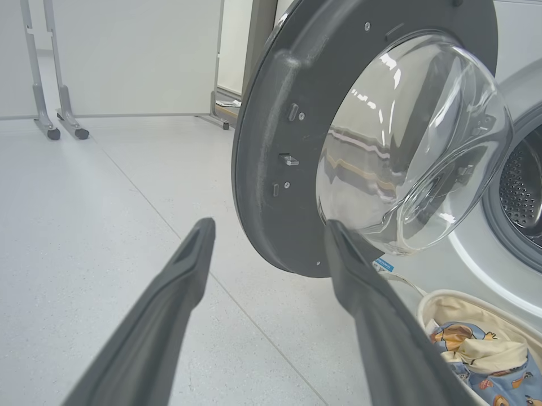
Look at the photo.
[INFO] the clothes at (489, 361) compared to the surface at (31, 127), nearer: The clothes at (489, 361).
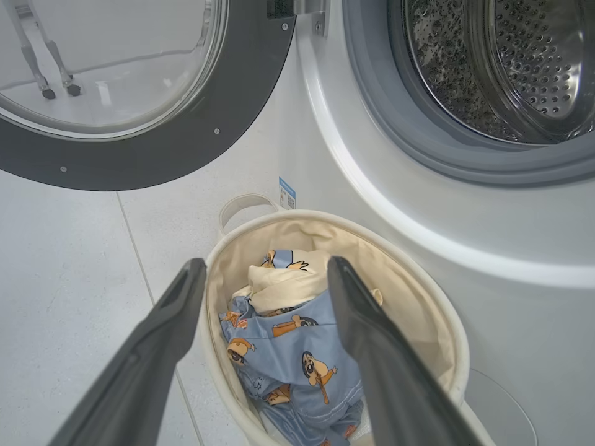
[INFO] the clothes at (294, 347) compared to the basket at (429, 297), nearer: The clothes.
